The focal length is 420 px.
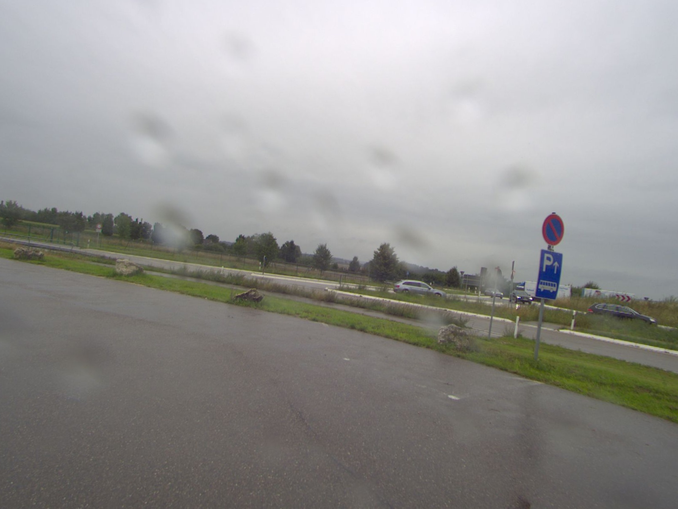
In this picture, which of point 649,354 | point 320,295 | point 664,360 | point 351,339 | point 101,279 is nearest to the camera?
point 351,339

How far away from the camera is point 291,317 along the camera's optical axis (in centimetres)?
1026

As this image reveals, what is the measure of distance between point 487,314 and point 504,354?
20597 mm

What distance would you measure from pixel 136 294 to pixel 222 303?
2232 mm

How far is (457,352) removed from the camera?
805cm

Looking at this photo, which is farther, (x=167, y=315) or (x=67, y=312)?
(x=167, y=315)

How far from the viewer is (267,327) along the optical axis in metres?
8.36

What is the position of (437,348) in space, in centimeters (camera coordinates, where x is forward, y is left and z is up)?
(831, -198, -180)

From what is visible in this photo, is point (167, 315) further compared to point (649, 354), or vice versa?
point (649, 354)

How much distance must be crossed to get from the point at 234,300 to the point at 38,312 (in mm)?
4920

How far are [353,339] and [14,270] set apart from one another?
37.9 feet

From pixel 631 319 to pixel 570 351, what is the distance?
44.8 ft

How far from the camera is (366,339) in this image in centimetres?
830

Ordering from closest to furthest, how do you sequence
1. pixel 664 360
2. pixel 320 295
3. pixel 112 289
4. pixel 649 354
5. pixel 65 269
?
1. pixel 112 289
2. pixel 65 269
3. pixel 664 360
4. pixel 649 354
5. pixel 320 295

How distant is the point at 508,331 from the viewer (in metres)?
19.9

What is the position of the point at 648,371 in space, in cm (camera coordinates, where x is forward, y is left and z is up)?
(1449, -1084, -394)

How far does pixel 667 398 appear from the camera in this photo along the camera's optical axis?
6.52 meters

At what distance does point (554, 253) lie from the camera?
807 centimetres

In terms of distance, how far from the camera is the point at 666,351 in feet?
66.7

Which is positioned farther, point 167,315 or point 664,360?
point 664,360

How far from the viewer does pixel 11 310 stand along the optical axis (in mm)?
7083

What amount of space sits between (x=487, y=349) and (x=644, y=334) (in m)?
22.6

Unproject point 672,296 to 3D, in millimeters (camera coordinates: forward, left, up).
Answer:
(48596, -38860, -4739)
